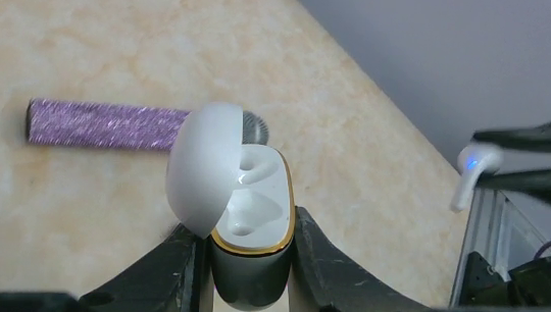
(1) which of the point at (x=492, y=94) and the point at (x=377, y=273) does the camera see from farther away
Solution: the point at (x=492, y=94)
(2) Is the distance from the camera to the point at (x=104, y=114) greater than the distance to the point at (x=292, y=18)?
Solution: no
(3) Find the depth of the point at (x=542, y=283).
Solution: 51.1 centimetres
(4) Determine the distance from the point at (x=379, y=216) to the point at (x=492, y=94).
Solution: 33.7 centimetres
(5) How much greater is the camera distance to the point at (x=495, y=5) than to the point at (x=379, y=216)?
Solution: 9.8 centimetres
